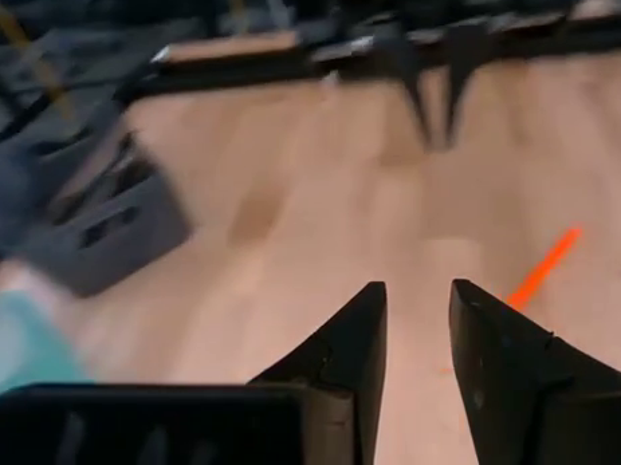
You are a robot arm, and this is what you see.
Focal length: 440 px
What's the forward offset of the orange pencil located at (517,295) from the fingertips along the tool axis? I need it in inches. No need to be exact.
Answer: Around 8in to go.
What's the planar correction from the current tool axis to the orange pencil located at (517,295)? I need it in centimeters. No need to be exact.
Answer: You'd move 10cm to the right and 11cm down.
